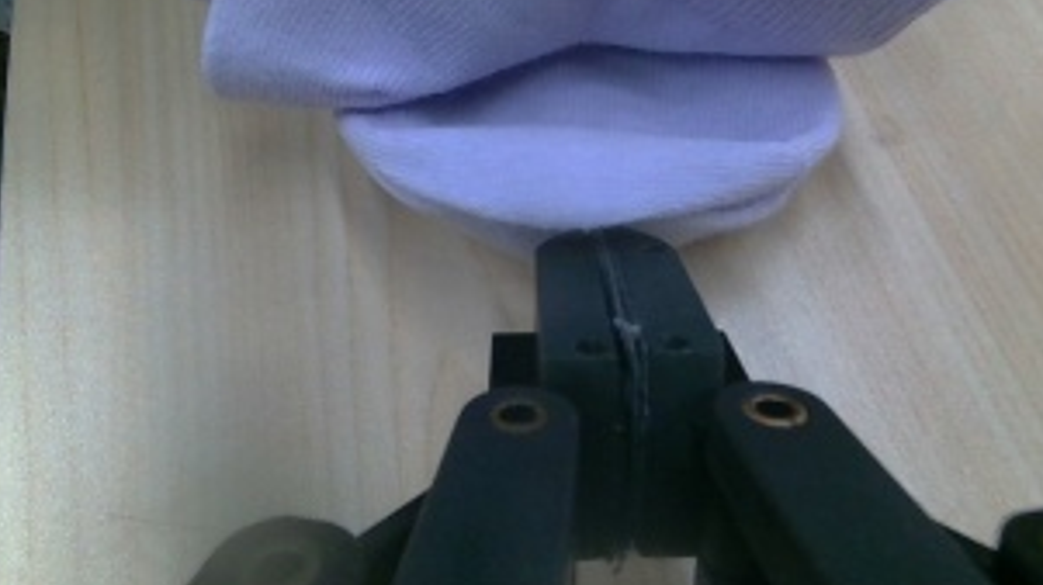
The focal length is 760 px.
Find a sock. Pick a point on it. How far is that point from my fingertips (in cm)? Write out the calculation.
Where the fingertips would meet: at (591, 292), depth ~ 11.2 cm
Sock: at (660, 143), depth ~ 9.8 cm
Forward = object depth - fingertip depth = 9.8 - 11.2 = -1.4 cm
Right of the fingertips ~ 0.8 cm
Down from the fingertips ~ -2.0 cm
Distance = sqrt(forward**2 + right**2 + down**2) = sqrt((-1.4)**2 + 0.8**2 + (-2.0)**2) = 2.6 cm
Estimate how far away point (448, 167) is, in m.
0.095
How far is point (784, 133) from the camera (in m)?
0.106
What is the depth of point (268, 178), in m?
0.133
